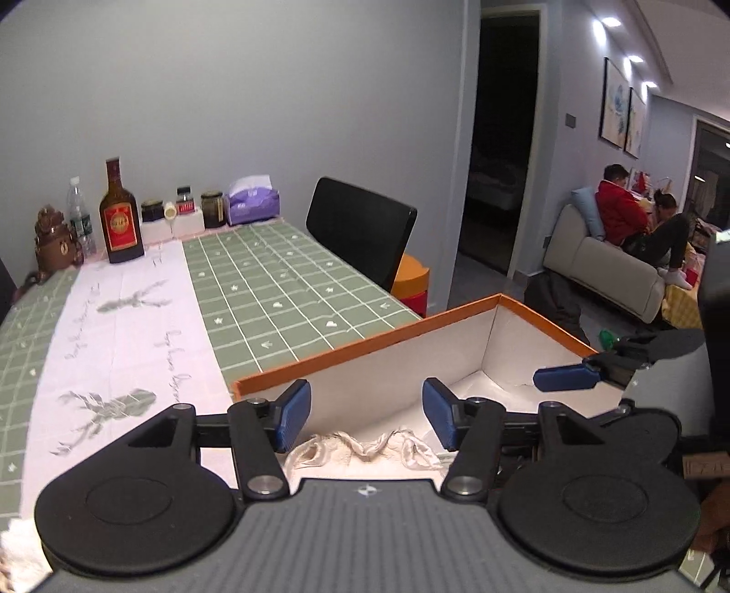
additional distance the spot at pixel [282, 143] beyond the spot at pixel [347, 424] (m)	0.622
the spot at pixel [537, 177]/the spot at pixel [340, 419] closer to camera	spot at pixel [340, 419]
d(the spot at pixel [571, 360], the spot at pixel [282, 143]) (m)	0.959
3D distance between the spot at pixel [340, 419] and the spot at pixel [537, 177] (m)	2.314
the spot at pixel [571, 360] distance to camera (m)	0.299
